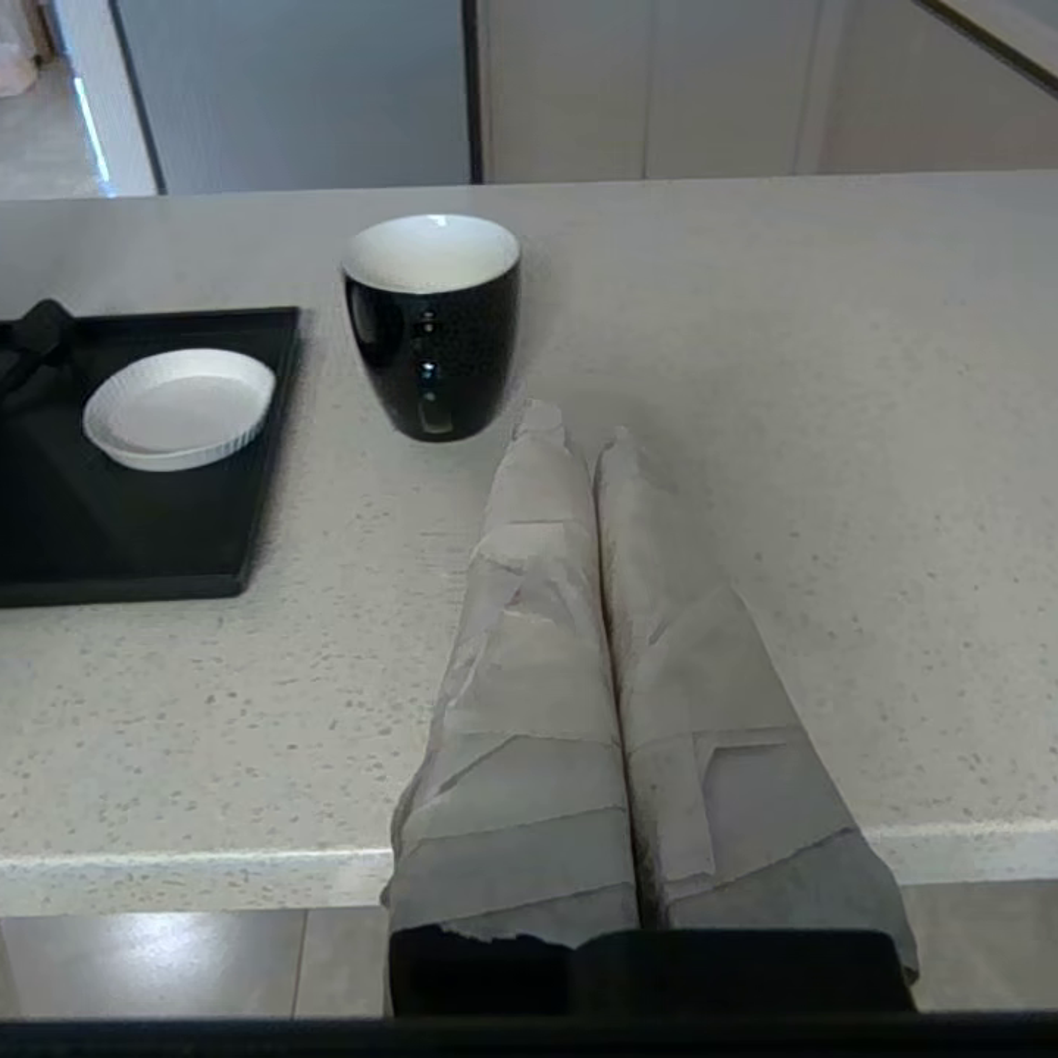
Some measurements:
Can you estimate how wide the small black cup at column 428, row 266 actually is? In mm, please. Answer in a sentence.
Side to side, the width of the small black cup at column 428, row 266 is about 81 mm.
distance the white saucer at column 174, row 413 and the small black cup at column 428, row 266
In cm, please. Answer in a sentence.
The straight-line distance between the white saucer at column 174, row 413 and the small black cup at column 428, row 266 is 16 cm.
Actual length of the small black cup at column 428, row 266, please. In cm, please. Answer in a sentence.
From one end to the other, the small black cup at column 428, row 266 is roughly 12 cm.
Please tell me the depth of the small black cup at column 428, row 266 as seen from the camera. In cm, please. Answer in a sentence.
Looking through the camera, the small black cup at column 428, row 266 is about 50 cm away.
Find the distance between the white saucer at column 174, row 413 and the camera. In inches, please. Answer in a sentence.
The depth of the white saucer at column 174, row 413 is 20 in.
